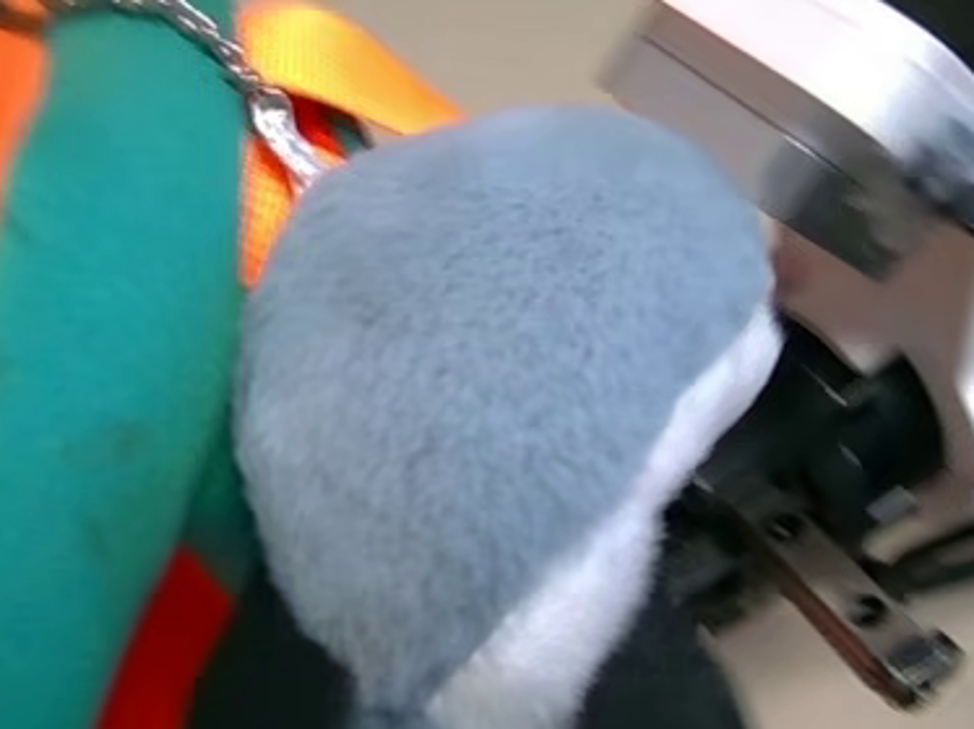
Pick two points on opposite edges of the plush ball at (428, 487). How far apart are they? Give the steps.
Real size ≈ 4.6 cm
Opposite edges: (237, 401), (650, 588)
Apparent size = sqrt((650 - 237)^2 + (588 - 401)^2) = 453 px
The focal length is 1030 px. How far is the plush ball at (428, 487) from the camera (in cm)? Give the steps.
Depth = focal length * real size / apparent size = 1030 * 4.6 / 453 = 10.5 cm
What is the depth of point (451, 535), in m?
0.10
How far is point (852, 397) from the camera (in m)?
0.19
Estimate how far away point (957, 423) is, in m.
0.18
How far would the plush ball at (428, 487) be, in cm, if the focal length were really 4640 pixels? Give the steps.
Depth = focal length * real size / apparent size = 4640 * 4.6 / 453 = 47.1 cm
